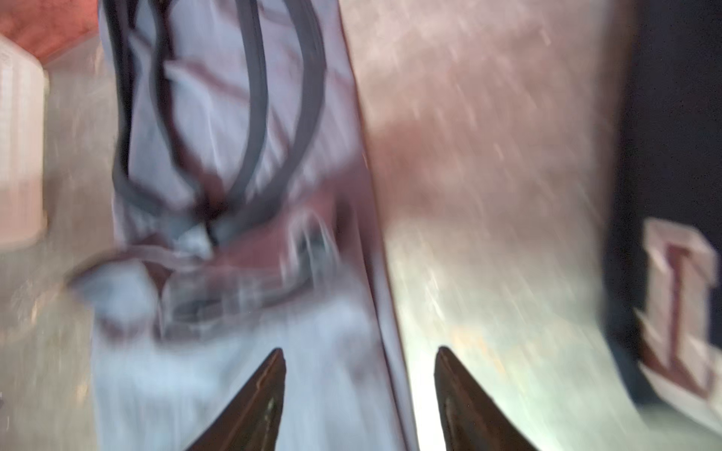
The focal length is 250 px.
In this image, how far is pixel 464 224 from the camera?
14.7 centimetres

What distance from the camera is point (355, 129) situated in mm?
169

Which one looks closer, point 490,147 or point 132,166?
point 490,147

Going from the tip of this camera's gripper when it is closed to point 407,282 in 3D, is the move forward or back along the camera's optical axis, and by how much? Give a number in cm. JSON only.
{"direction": "forward", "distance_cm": 6.0}

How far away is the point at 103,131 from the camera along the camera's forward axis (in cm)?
25.4

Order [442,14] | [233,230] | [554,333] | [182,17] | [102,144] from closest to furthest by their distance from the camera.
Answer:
1. [554,333]
2. [442,14]
3. [233,230]
4. [182,17]
5. [102,144]

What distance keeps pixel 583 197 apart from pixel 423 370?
122 mm

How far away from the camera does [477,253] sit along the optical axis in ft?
0.471

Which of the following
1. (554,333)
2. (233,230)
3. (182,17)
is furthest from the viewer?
(182,17)

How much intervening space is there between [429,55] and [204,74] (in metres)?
0.181

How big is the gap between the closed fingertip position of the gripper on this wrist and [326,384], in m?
0.087

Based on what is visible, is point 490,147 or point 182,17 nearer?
point 490,147

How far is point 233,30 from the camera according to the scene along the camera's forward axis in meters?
0.204

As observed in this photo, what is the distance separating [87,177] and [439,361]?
360 millimetres

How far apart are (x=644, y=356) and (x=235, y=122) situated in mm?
257

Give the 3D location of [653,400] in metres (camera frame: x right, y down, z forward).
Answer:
(0.108, 0.062, 0.092)

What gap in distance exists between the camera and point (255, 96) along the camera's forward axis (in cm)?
19.3

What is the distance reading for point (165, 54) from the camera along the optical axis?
227 millimetres

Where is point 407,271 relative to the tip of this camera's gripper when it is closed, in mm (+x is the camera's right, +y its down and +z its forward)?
(32, -21, 61)

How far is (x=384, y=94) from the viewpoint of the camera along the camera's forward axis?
0.165 meters

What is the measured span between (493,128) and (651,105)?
0.059 meters

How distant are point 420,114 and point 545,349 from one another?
0.460 feet

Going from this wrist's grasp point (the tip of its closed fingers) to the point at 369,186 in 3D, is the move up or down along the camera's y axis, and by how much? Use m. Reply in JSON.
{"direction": "up", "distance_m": 0.070}

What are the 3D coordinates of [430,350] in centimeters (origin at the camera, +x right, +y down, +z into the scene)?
(4.3, 7.2, 14.8)

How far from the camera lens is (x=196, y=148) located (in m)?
0.209

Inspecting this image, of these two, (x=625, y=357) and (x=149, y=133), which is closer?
(x=625, y=357)

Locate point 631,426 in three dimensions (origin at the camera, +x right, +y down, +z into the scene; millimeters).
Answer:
(130, 91, 119)
